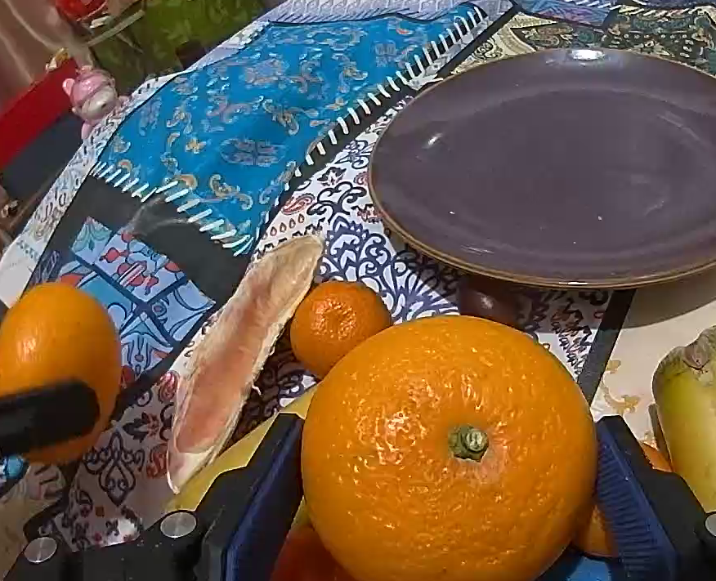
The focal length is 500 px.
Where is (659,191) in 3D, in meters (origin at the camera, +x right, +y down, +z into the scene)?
(0.126, -0.043, 0.184)

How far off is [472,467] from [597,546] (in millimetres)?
53

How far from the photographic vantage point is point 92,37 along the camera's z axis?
1.329 metres

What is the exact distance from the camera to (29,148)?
856 mm

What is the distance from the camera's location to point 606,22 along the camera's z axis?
1.078 feet

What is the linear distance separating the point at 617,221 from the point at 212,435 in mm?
173

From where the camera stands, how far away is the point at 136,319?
23.4 cm

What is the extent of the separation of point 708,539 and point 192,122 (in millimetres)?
363

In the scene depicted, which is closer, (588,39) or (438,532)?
(438,532)

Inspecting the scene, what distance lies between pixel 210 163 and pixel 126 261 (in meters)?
0.078

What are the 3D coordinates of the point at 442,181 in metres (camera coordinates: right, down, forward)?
(0.037, -0.049, 0.222)

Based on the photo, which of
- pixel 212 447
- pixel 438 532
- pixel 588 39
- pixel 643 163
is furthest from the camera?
pixel 588 39

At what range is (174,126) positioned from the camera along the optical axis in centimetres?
33.8

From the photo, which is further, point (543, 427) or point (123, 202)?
point (123, 202)

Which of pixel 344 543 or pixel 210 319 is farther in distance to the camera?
pixel 210 319

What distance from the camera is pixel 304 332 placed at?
0.178 meters

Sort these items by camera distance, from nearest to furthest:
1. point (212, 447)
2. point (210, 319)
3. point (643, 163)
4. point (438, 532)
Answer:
point (438, 532) < point (212, 447) < point (643, 163) < point (210, 319)

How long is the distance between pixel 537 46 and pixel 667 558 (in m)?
0.345

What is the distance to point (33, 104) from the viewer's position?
0.824 meters

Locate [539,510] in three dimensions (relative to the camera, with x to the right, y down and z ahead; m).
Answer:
(0.034, 0.043, 0.086)

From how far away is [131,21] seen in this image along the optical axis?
1229mm

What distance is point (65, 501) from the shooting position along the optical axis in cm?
18.6

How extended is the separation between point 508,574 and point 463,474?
0.023 m
